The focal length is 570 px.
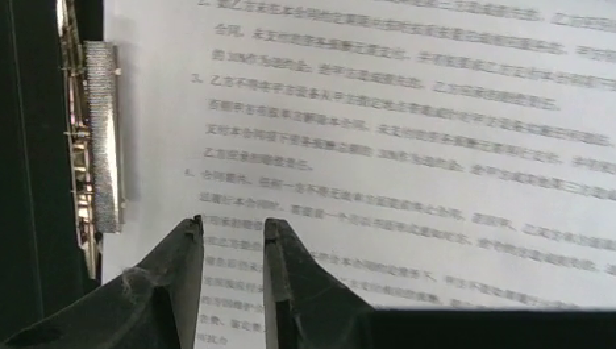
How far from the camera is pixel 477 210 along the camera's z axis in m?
0.206

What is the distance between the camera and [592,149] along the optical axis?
19.6cm

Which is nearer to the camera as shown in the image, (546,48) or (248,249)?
(546,48)

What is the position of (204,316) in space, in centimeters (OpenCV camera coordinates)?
(-4.3, 5.8, 23.1)

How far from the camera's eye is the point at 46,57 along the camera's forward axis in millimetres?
207

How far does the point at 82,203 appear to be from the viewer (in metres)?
0.219

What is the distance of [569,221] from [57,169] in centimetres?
19.2

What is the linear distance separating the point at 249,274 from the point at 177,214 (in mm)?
37

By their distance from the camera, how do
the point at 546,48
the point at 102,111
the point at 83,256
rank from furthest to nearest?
the point at 83,256, the point at 102,111, the point at 546,48

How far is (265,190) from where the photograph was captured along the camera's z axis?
8.31 inches

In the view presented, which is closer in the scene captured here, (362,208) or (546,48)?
(546,48)

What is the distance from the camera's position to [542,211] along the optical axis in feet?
0.668

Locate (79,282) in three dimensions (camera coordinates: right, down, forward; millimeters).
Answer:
(-98, 46, 237)

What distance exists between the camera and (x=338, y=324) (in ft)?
0.257

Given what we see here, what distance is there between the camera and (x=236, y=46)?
0.639ft

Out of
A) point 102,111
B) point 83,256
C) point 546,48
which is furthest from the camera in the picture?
point 83,256

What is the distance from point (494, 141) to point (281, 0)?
86 mm

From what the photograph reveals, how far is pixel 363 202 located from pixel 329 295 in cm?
11.8

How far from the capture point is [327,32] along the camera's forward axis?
0.626ft

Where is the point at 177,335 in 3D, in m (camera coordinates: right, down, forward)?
(-0.027, 0.033, 0.115)

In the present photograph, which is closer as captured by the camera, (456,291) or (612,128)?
(612,128)

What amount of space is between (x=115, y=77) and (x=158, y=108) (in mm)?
20
